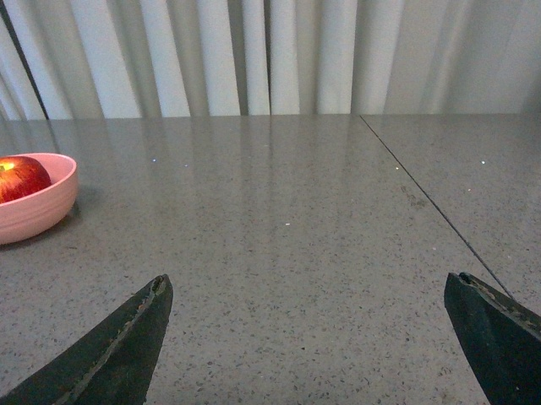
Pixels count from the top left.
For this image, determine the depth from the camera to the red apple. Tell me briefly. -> The camera is 321 mm from the red apple.
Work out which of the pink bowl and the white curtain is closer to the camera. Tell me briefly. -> The pink bowl is the nearer one.
